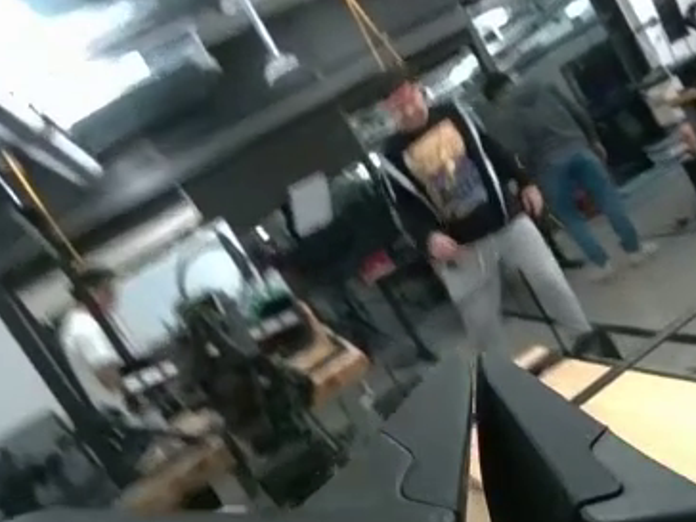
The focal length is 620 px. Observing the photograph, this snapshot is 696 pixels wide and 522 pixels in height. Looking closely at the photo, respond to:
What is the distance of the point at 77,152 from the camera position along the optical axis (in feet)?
9.053

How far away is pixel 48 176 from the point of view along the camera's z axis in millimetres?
3005

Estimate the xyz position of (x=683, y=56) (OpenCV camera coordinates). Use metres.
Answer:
(1.869, -1.142, 3.266)

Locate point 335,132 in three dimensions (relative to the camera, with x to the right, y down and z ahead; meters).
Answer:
(-0.054, -0.713, 3.518)

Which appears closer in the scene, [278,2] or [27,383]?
[27,383]

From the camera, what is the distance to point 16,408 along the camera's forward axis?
297.2 centimetres

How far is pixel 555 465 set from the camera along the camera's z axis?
6.3 cm

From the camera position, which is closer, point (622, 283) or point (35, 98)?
point (35, 98)

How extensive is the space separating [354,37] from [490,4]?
908mm

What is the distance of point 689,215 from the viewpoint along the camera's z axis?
3.580 meters

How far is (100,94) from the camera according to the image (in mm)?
2879

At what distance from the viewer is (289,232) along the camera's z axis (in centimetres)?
344.3

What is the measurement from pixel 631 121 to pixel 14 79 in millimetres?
3439

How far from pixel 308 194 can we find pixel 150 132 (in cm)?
84.6

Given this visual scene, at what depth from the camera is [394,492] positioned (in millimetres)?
59

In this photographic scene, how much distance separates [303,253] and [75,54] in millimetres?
1406

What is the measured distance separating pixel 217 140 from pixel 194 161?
0.163m

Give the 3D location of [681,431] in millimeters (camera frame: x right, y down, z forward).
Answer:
(286, 146, 497)

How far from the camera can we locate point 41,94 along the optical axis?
9.028 feet

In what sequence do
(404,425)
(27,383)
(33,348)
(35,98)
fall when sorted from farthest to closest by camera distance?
1. (27,383)
2. (35,98)
3. (33,348)
4. (404,425)

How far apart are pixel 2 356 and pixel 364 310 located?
175.8 centimetres

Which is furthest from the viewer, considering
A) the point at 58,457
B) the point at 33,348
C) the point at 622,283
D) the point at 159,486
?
the point at 622,283

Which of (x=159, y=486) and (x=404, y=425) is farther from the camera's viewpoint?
(x=159, y=486)
